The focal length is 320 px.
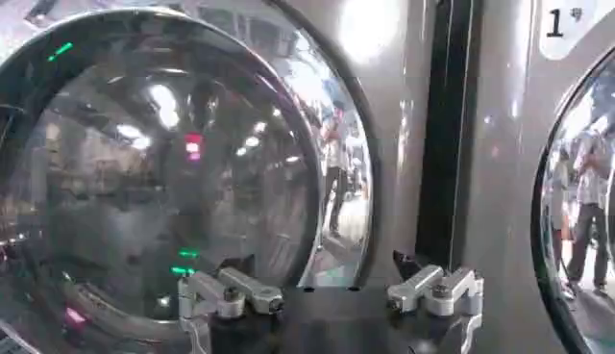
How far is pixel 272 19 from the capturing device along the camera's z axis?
0.418 metres

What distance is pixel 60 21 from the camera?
38.5cm
